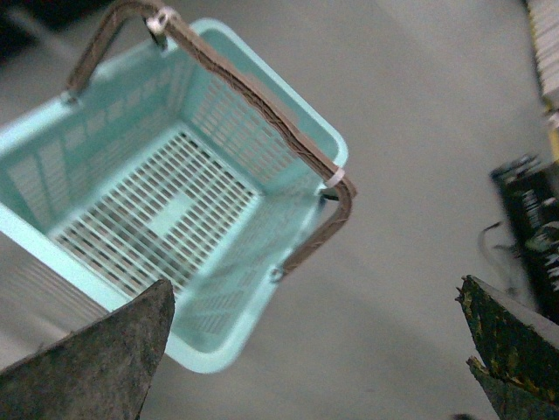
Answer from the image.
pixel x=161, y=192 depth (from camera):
55 centimeters
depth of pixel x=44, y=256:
28 centimeters
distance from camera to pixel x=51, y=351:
7 centimeters
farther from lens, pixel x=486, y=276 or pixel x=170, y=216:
pixel x=486, y=276
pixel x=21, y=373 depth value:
6 centimeters
